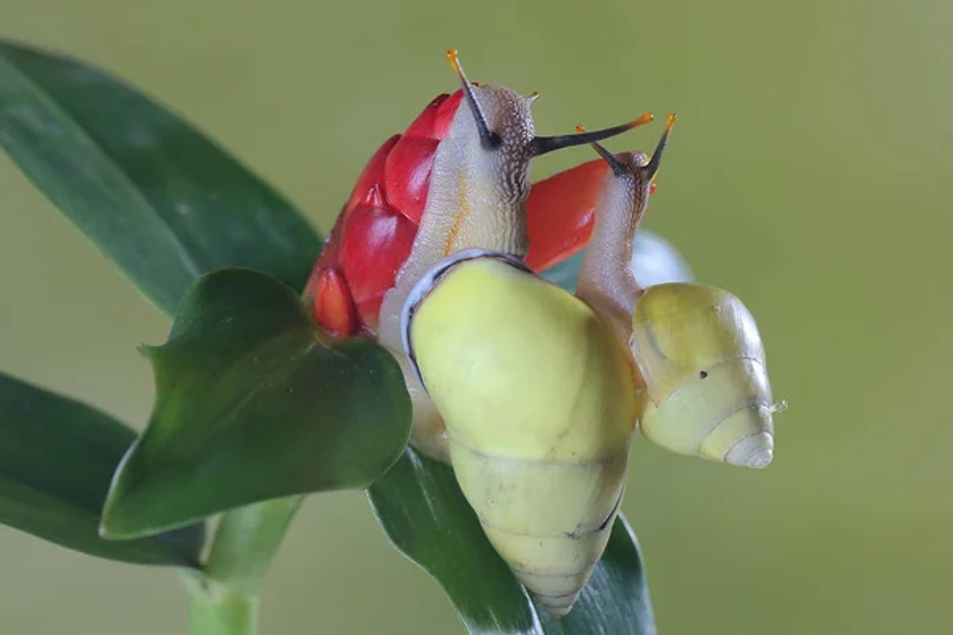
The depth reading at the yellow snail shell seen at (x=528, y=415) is 167 mm.
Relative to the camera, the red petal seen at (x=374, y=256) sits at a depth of 189 mm.
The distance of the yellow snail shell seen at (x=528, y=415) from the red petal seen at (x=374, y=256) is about 35 mm.
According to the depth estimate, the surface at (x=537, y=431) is 167 mm from the camera.
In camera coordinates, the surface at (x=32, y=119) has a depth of 215 mm.
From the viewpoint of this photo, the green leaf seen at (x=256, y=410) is 166 mm away.
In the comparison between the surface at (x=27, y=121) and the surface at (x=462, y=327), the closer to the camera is the surface at (x=462, y=327).
